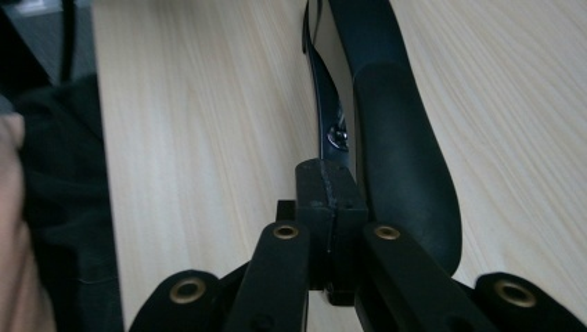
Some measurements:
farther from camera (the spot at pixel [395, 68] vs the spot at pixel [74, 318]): spot at pixel [74, 318]
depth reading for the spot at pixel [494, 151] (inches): 8.8
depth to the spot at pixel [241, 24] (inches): 10.3
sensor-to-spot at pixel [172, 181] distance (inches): 8.3
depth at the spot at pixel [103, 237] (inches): 8.7
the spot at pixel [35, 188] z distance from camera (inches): 8.7
